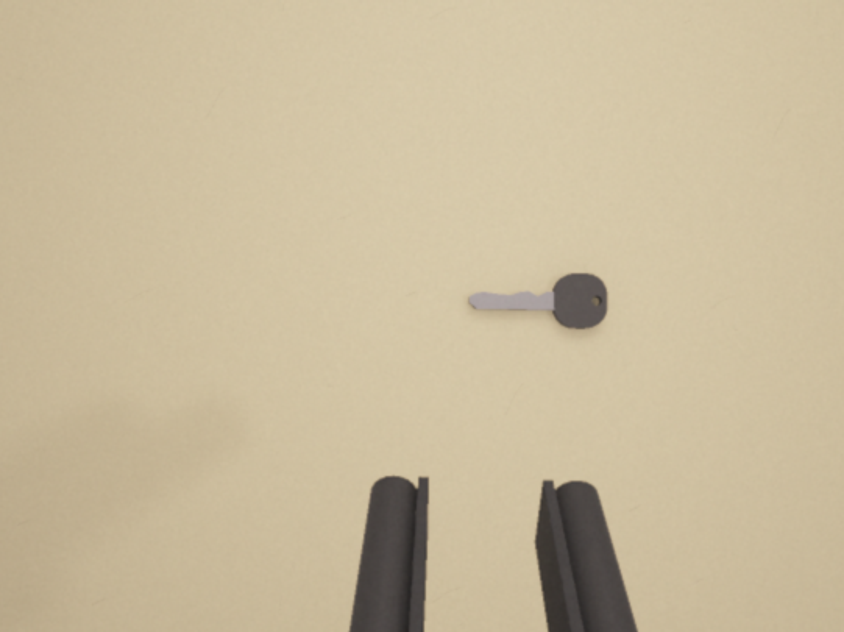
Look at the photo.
> What is the fingertip distance to the key at <562, 301>?
5.6 inches
> Which way and how far, horizontally and vertically, to line the fingers up with the point at <284, 16>?
2.8 inches to the left, 3.2 inches up
> gripper pushed 20 inches where it points... still short of the point at <284, 16>? True or false?
false
